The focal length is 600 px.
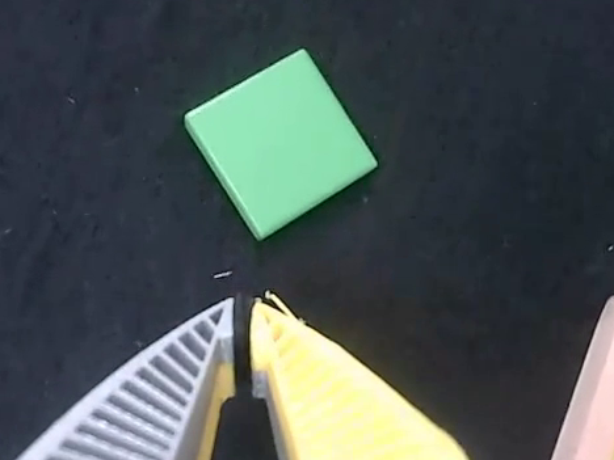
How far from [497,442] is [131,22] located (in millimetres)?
140

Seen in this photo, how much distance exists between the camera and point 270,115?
0.145m

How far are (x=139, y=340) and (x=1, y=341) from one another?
31 mm

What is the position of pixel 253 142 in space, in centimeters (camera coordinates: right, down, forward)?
(-1.3, -2.1, 14.3)

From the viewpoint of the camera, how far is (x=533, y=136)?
0.539 feet

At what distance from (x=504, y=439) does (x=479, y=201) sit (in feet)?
0.200

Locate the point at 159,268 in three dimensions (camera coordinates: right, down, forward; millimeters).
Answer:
(-36, 9, 143)

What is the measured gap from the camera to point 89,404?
94 mm

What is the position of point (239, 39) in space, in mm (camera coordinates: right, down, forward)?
(-17, -49, 153)

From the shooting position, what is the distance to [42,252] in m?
0.139

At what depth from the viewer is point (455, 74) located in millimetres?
162

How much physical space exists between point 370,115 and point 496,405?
8.1 cm

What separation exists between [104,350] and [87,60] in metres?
0.071

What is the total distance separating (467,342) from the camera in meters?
0.155

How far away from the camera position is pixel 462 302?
156 millimetres

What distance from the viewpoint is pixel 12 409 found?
0.135m

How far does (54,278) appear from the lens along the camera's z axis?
5.47 inches

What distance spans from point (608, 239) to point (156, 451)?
0.132 m
